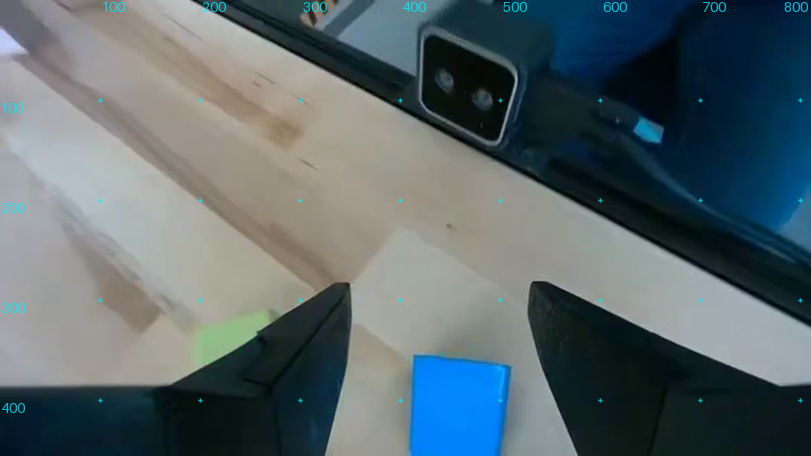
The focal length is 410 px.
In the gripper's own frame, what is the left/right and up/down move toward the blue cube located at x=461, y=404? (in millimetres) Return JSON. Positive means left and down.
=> {"left_mm": -6, "down_mm": 36}
